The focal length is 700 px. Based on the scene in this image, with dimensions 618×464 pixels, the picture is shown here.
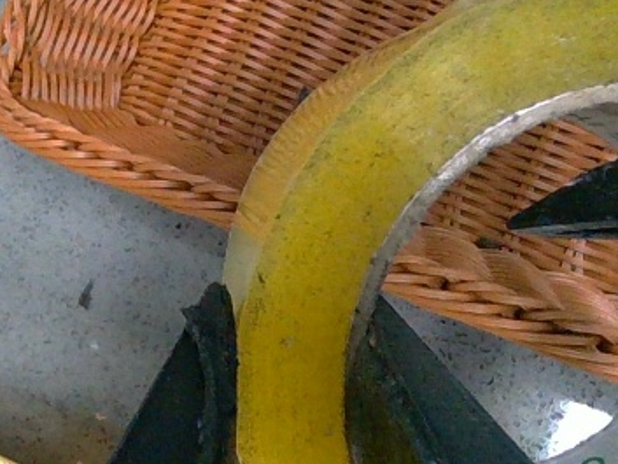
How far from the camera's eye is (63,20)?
27.9 cm

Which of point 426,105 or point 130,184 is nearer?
point 426,105

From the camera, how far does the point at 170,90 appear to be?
0.995 ft

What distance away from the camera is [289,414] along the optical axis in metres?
0.091

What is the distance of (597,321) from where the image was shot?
0.659 feet

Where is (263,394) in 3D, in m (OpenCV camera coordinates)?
(-0.006, 0.020, 0.090)

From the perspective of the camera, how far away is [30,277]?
302mm

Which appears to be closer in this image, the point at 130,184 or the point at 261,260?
the point at 261,260

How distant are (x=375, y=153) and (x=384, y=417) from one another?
0.031 meters

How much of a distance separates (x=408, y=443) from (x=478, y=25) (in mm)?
50

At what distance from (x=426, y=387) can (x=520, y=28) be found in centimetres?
4.5

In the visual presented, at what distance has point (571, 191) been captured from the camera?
116mm

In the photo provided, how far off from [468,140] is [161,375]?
0.047 meters

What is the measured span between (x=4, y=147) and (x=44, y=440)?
0.450 ft

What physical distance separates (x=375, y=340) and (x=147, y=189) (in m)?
0.161

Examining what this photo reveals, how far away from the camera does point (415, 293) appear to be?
214mm

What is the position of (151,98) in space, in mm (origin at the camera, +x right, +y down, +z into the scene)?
(-70, -59, 304)

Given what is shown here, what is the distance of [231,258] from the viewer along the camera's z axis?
107 millimetres

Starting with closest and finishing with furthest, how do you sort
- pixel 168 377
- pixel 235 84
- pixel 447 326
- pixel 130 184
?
pixel 168 377, pixel 130 184, pixel 447 326, pixel 235 84

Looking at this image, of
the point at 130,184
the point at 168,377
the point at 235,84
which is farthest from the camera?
the point at 235,84

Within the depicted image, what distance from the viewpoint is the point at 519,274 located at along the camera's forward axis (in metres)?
0.238

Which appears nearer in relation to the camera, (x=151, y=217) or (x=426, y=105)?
(x=426, y=105)

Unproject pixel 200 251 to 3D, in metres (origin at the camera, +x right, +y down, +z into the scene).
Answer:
(-0.046, 0.008, 0.294)
